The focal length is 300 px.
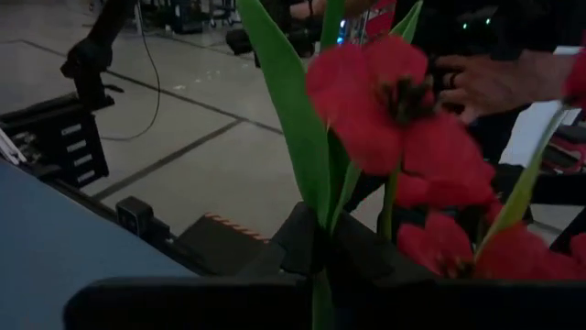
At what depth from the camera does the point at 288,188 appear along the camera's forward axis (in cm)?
197.7

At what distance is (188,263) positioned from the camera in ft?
1.34

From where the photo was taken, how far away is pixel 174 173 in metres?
1.97

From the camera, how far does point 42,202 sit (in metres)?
0.47

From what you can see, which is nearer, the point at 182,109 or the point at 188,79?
the point at 182,109

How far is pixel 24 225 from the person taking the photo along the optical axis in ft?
1.41

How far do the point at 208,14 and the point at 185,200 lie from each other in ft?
16.40

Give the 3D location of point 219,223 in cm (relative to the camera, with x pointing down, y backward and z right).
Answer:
(30.3, -161.8, -41.3)

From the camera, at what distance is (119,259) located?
1.312ft

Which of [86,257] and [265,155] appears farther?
[265,155]

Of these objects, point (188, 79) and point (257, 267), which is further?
point (188, 79)

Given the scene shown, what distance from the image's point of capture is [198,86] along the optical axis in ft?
10.92

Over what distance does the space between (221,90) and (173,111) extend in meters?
0.73

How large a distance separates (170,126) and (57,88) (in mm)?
1246

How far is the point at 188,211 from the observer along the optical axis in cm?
169.3

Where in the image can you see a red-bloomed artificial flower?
(389, 96)

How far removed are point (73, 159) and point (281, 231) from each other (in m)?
0.86

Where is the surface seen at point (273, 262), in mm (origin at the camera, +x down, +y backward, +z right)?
(20, -63, -5)
